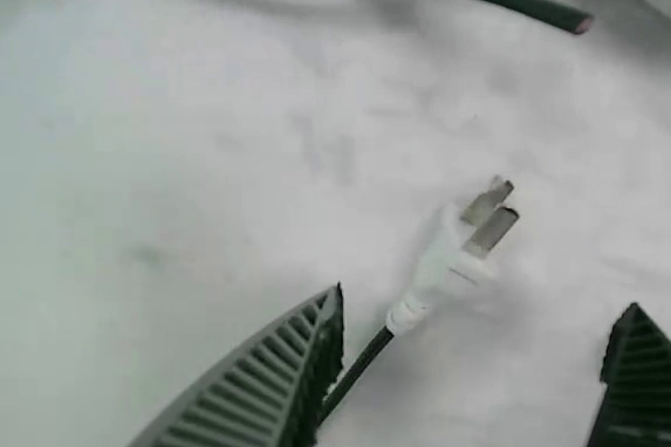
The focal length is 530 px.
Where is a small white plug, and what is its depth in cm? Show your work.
Position in the image: (453, 269)
Endpoints: (428, 246), (492, 279)
Apparent size = √((492 - 428)² + (279 - 246)²) = 72 px
Physical size ≈ 2.2 cm
Distance from the camera = focal length × physical size / apparent size = 530 × 2.2 / 72 = 16.2 cm
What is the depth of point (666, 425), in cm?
8.4
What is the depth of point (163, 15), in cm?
14.9
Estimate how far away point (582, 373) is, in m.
0.16
